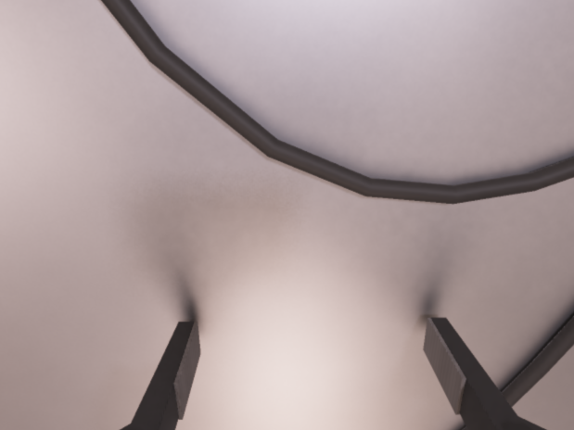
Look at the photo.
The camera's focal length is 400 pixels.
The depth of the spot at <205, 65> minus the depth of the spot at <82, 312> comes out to -0.03 meters.
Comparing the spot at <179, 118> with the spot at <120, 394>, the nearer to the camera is the spot at <179, 118>.
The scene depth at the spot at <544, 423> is 0.17 meters.
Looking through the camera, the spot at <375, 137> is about 0.12 meters away.
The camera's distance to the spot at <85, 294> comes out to 0.13 meters.
